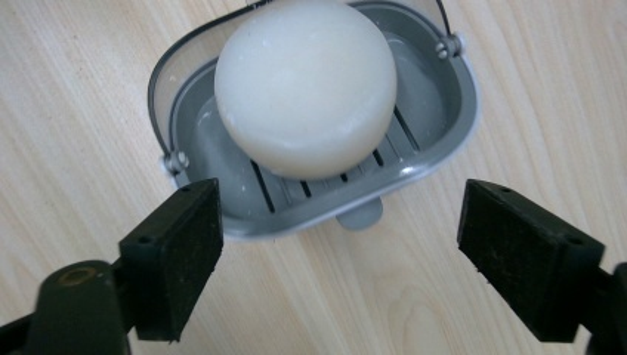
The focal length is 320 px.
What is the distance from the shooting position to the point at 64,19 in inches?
6.24

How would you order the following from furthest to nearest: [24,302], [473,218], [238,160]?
[24,302] > [238,160] > [473,218]

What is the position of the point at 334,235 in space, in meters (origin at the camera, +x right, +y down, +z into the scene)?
(0.013, 0.034, 0.188)

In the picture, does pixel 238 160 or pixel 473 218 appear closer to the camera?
pixel 473 218

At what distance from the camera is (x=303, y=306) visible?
19.3 centimetres

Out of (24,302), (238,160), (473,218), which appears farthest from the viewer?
(24,302)

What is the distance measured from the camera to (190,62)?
16.4 centimetres

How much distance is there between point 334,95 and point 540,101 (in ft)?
0.46

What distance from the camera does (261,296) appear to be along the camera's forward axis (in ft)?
0.62

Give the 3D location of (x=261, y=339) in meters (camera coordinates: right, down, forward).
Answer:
(-0.031, 0.098, 0.193)

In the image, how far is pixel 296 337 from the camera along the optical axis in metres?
0.20

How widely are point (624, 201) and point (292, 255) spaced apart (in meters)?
0.21

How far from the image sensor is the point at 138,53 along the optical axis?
163 mm

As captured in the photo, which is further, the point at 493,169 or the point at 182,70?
the point at 493,169

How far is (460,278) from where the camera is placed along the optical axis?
199 millimetres

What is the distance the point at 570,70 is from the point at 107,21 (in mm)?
254

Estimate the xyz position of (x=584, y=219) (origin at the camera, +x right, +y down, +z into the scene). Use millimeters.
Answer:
(172, 27, 201)

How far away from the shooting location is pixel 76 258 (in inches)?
6.95

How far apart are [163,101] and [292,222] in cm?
9.2

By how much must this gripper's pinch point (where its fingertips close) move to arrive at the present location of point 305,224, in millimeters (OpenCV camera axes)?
(-12, 14, 27)

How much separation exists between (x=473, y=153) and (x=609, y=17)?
10.7cm

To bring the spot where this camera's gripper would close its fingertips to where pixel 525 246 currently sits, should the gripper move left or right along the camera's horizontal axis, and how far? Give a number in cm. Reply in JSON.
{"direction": "right", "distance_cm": 3.8}

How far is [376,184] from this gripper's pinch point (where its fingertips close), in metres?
0.03

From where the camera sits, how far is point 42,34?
15.9cm

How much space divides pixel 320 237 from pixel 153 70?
12.7 cm

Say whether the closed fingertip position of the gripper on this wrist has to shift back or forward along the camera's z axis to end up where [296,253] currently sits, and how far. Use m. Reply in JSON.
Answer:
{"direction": "forward", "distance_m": 0.075}
